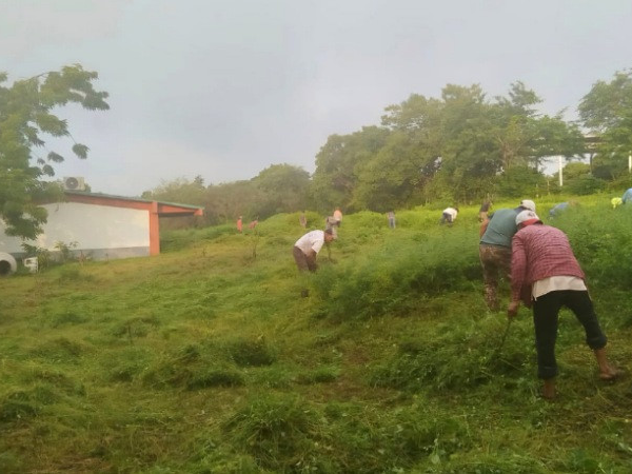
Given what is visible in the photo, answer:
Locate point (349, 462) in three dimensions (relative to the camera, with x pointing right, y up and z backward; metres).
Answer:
(0.21, -1.45, -4.31)

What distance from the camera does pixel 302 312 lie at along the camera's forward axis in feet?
32.4

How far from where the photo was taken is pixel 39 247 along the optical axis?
936 inches

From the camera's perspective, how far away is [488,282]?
7.99 meters

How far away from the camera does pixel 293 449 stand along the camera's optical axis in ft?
14.7

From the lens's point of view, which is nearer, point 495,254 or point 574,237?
point 495,254

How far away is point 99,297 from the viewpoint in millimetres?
14417

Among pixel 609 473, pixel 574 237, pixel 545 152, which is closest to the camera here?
pixel 609 473

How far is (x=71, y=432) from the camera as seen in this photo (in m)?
5.43

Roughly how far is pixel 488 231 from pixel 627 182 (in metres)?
16.9

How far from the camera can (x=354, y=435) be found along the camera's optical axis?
4.61 m

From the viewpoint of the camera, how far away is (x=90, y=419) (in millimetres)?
5639

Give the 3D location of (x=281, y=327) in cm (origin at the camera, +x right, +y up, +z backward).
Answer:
(-47, -125, -936)

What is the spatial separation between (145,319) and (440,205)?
19427 millimetres

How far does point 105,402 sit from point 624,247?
610cm

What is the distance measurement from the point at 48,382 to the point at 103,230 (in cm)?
1944

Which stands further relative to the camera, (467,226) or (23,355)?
(467,226)

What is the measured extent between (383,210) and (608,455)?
3120cm

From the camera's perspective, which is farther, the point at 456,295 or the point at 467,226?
the point at 467,226

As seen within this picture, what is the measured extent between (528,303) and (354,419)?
5.62ft

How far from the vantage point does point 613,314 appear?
6.97 metres

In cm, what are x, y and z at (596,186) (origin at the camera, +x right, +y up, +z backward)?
(1025, 183, -2420)

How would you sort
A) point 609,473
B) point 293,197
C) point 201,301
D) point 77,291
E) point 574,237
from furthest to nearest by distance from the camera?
point 293,197 > point 77,291 > point 201,301 > point 574,237 > point 609,473
